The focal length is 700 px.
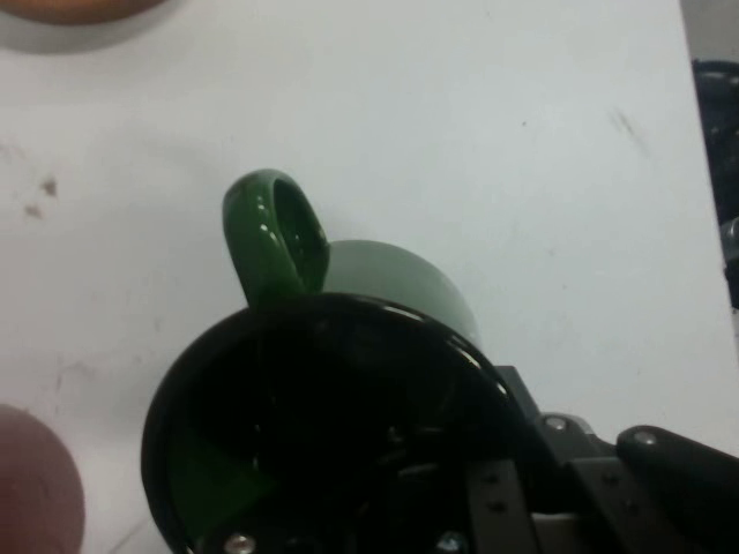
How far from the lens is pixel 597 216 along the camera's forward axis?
0.294 meters

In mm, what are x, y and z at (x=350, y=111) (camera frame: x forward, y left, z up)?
(297, 8, 70)

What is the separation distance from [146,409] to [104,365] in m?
0.024

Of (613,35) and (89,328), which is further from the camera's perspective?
(613,35)

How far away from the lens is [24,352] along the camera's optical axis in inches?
10.72

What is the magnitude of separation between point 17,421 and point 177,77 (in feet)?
0.496

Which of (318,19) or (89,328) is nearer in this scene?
(89,328)

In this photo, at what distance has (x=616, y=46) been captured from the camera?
308 millimetres

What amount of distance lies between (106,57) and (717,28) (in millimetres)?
977

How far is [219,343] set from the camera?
5.73 inches

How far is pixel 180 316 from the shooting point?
27.8cm

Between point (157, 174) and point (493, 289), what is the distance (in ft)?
0.478

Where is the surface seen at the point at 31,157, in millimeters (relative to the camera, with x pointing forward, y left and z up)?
(287, 138, 49)

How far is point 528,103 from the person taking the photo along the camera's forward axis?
0.302 m

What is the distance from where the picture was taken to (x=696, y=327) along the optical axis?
0.287m

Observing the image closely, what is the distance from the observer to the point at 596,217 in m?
0.294

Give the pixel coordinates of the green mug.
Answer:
[381,290]
